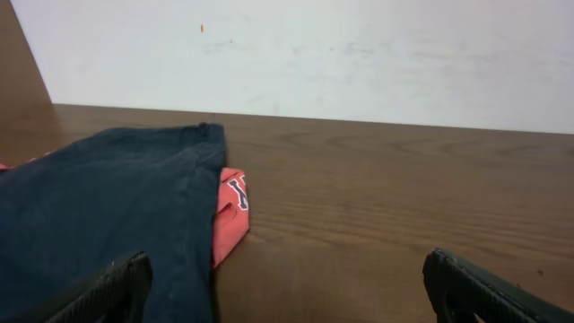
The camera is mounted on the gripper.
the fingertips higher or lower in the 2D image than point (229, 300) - Higher
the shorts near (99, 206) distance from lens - 29.4 cm
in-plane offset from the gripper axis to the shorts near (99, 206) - Left 19.4 cm, down 9.9 cm
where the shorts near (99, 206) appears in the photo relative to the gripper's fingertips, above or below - Above
